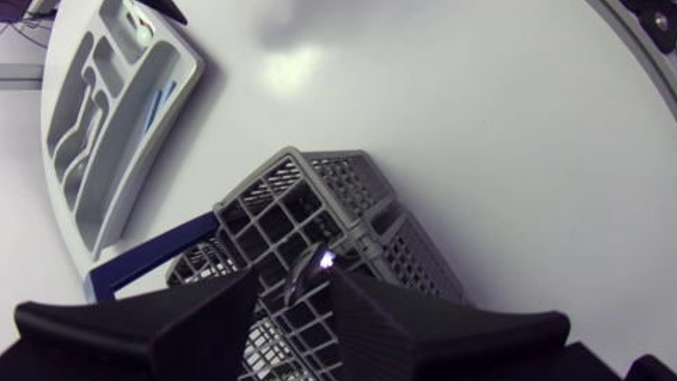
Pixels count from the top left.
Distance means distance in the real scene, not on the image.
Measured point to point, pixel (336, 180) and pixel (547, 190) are 17.0 cm apart.
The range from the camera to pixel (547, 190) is 21.1 cm.
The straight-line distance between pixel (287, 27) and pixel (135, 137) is 26.2 cm.
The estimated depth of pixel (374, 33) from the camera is 24.1 cm.
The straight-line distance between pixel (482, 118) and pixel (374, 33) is 11.1 cm.
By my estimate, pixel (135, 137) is 36.6 cm from the camera.
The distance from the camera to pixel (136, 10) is 33.6 cm.
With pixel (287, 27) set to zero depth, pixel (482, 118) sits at -4.5 cm.
